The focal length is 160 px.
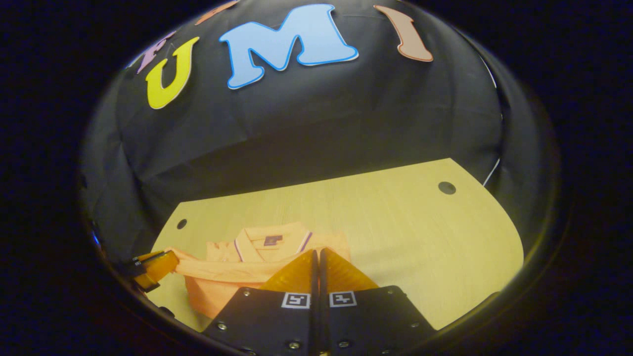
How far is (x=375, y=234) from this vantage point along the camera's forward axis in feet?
0.916

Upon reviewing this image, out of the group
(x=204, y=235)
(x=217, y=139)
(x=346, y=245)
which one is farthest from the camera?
(x=217, y=139)

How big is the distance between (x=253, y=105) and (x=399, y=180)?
1.498ft

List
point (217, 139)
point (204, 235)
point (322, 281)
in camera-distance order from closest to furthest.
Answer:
point (322, 281) → point (204, 235) → point (217, 139)

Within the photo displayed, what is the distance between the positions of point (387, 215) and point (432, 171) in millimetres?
249

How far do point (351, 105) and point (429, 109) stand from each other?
25.8 centimetres

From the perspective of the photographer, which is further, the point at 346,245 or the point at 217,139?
the point at 217,139

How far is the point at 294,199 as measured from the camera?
41.6 centimetres

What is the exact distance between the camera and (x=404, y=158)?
1.488ft

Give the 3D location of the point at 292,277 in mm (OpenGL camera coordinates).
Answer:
(-17, -76, -92)

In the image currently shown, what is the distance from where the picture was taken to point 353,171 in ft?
1.560

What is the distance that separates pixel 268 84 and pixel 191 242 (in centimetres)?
53.0

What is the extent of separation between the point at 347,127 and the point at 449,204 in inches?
13.74

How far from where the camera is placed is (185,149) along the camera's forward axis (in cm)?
40.6

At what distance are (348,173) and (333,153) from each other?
89 millimetres

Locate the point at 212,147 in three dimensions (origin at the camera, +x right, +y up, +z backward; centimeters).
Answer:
(-32.9, 12.4, -41.1)

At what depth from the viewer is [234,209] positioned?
1.368 ft

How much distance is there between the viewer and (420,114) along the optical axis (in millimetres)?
358

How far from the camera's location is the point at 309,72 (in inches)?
11.92

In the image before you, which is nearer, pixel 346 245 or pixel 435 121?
pixel 346 245

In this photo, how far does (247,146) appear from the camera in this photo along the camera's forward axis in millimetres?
418

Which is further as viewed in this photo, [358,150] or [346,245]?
[358,150]

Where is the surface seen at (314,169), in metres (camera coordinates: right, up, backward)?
(-0.006, 0.040, -0.469)
